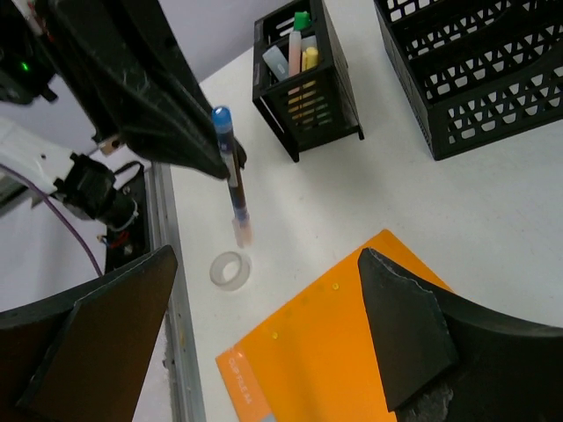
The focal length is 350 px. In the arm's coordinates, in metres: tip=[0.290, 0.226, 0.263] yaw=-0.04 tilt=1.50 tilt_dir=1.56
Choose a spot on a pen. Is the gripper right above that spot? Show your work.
Pen: pixel (230, 176)
Where the gripper would land: (378, 365)
Offset right in the picture ≈ -0.032 m
Offset up in the picture ≈ 0.065 m
Picture right, in the arm's axes = (cos(yaw), sin(yaw)) = (cos(-0.04), sin(-0.04)) = (0.999, -0.040)
Picture up, in the arm's axes = (-sin(yaw), cos(yaw)) = (0.040, 0.999)
Move = offset right · picture right + offset up · picture up = -0.032 · (0.999, -0.040) + 0.065 · (0.040, 0.999) = (-0.029, 0.066) m
New position = tip + move = (0.290, 0.226) + (-0.029, 0.066) = (0.261, 0.292) m
Length of the move = √((-0.029)² + 0.066²) = 0.072 m
Lined up (within 0.02 m)? 0.072 ≥ 0.02, so no
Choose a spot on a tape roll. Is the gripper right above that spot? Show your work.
Tape roll: pixel (230, 268)
Where the gripper would land: (378, 365)
Offset right in the picture ≈ -0.182 m
Offset up in the picture ≈ 0.139 m
Picture right, in the arm's axes = (cos(yaw), sin(yaw)) = (cos(-0.04), sin(-0.04)) = (0.999, -0.040)
Picture up, in the arm's axes = (-sin(yaw), cos(yaw)) = (0.040, 0.999)
Move = offset right · picture right + offset up · picture up = -0.182 · (0.999, -0.040) + 0.139 · (0.040, 0.999) = (-0.176, 0.146) m
New position = tip + move = (0.290, 0.226) + (-0.176, 0.146) = (0.114, 0.372) m
Length of the move = √((-0.176)² + 0.146²) = 0.229 m
Lined up (within 0.02 m)? 0.229 ≥ 0.02, so no
